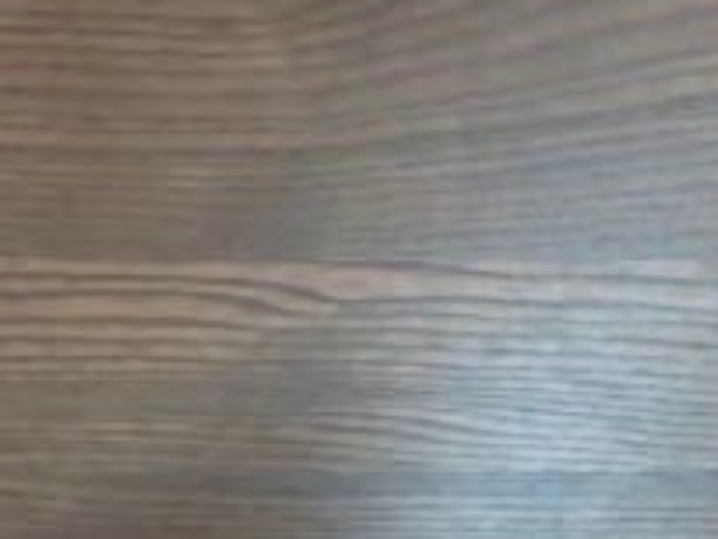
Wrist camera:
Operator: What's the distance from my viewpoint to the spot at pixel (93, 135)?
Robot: 41.4 centimeters
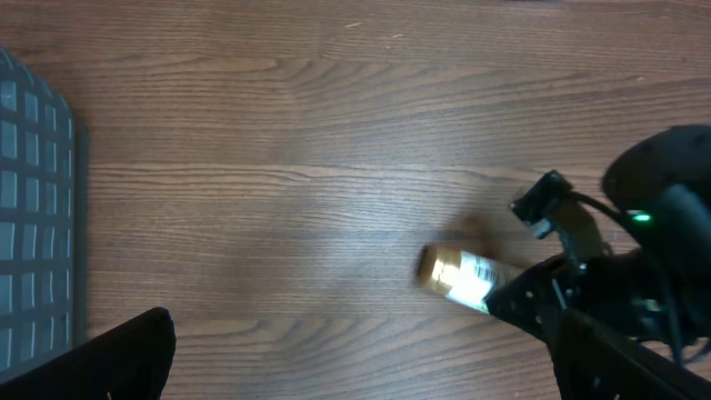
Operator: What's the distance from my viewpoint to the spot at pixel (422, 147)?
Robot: 40.8 centimeters
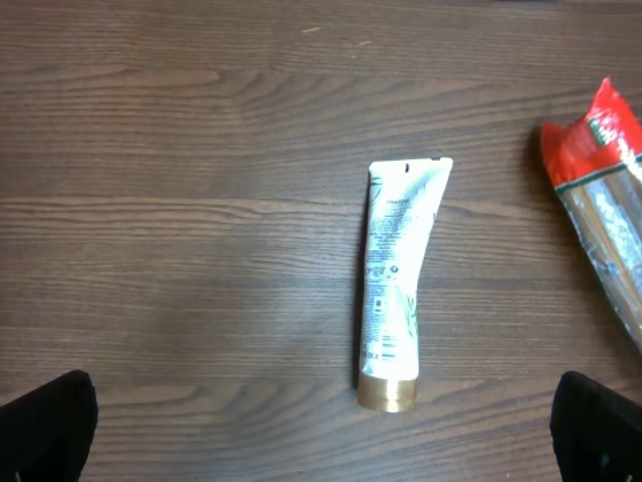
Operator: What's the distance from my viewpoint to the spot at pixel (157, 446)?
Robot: 36.0 centimeters
